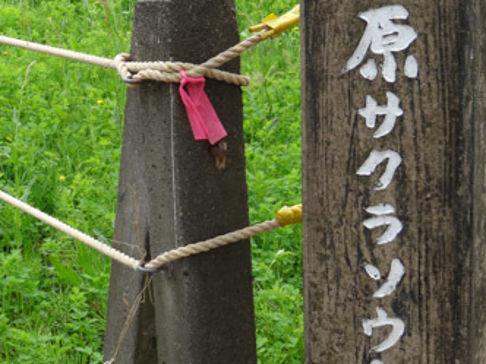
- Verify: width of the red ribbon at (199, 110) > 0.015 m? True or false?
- true
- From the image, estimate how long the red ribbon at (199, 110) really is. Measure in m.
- around 0.10 m
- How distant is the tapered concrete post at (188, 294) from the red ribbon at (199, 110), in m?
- around 0.24 m
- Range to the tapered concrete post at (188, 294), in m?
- around 1.65 m
